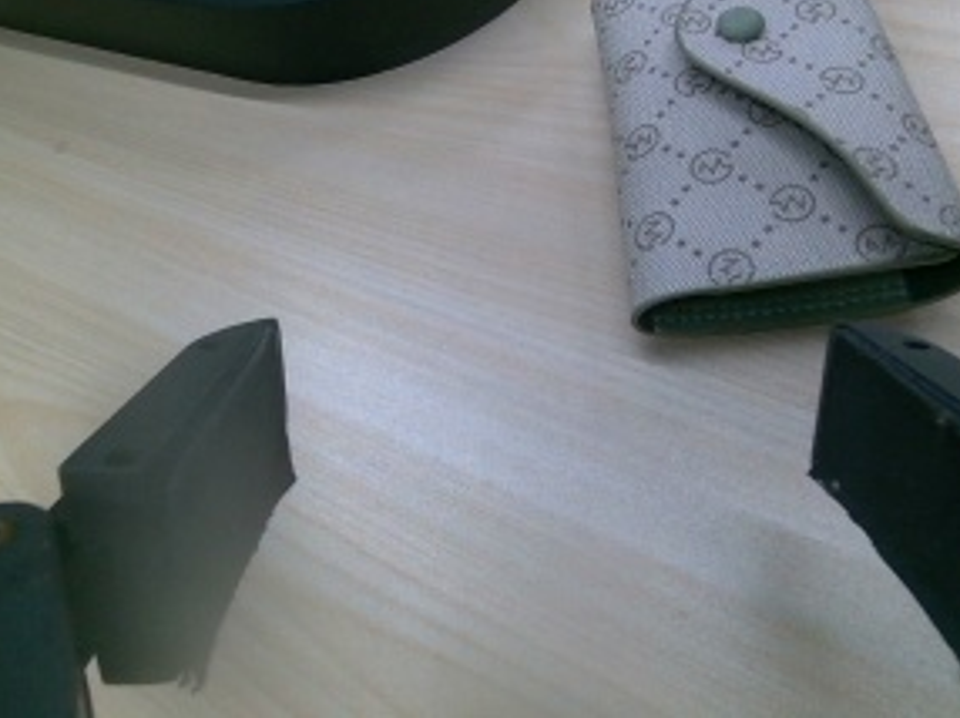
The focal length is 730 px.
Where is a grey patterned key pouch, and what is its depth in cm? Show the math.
Pixel: (797, 219)
Edge pixels: (622, 194), (906, 91)
Apparent size = √((906 - 622)² + (194 - 91)²) = 302 px
Real size ≈ 6.0 cm
Depth = focal length × real size / apparent size = 730 × 6.0 / 302 = 14.5 cm
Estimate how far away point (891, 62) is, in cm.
15.3
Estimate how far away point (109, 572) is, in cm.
6.4
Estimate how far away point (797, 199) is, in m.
0.142
